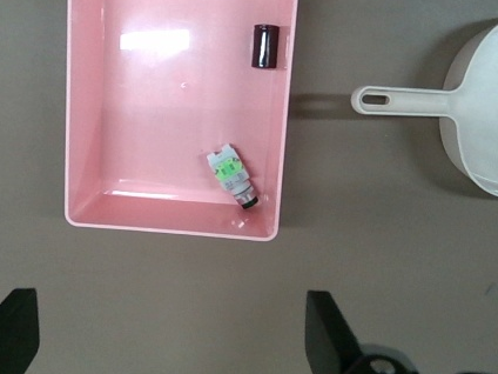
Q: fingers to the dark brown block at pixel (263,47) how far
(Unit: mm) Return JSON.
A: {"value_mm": 429}
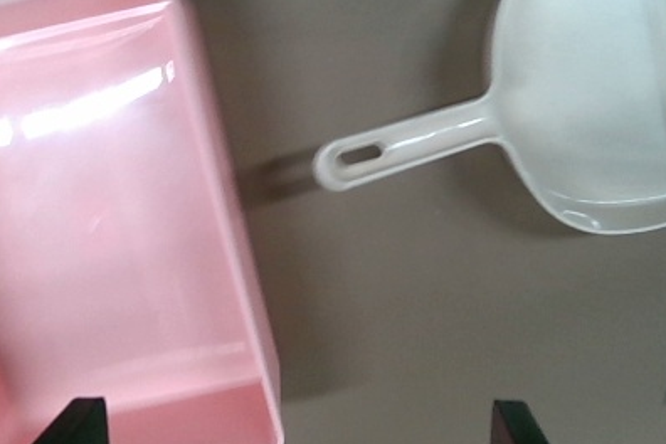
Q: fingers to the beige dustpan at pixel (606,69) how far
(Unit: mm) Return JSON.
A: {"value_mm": 411}
